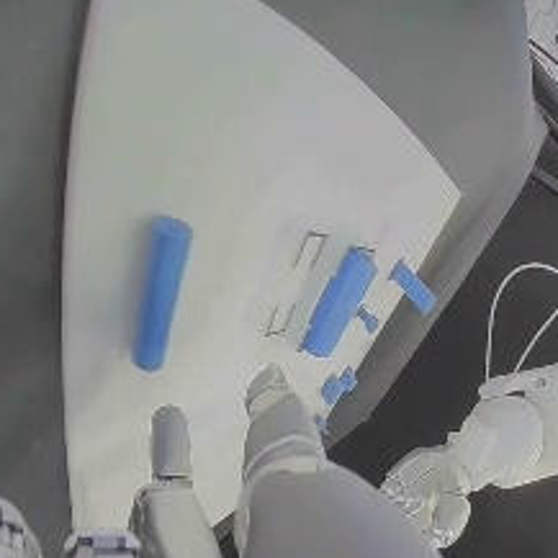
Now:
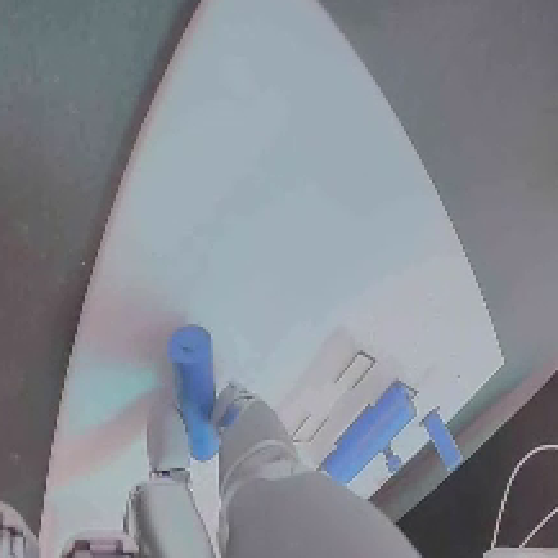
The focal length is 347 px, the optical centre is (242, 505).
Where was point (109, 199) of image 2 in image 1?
[61, 194]
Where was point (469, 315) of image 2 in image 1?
[411, 163]
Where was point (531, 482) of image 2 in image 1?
[514, 304]
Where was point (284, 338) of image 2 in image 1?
[239, 245]
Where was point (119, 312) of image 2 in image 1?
[94, 282]
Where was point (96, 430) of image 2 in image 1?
[97, 389]
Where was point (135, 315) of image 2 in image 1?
[107, 278]
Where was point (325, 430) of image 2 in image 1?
[297, 313]
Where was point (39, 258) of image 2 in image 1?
[16, 267]
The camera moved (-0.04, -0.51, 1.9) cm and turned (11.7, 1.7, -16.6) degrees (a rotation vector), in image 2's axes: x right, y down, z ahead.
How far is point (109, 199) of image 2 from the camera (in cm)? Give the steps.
In image 1: (61, 194)
Lens distortion: too large to triangulate
Depth: about 7.3 cm
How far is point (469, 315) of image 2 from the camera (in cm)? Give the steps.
In image 1: (411, 163)
Lens distortion: too large to triangulate
Depth: about 19.2 cm
